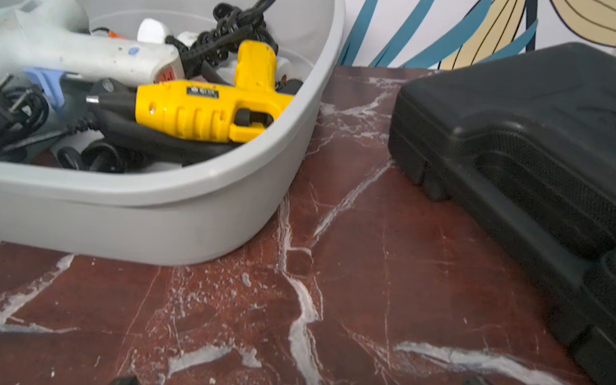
Can you tell how far the flat black case at (x=604, y=197) is from the camera, in centimetres?
18.0cm
Is it the case that point (x=94, y=181) lies farther from the camera than point (x=286, y=292)? (Y/N)
N
Is point (x=442, y=299) nearer to the camera than point (x=338, y=95), or the other way round?
point (x=442, y=299)
